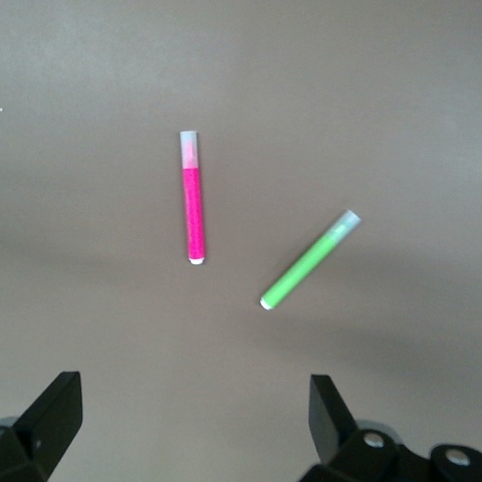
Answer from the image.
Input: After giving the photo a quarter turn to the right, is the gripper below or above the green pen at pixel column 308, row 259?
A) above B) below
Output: A)
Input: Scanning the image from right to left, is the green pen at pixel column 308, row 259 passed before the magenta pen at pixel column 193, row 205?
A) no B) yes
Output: B)
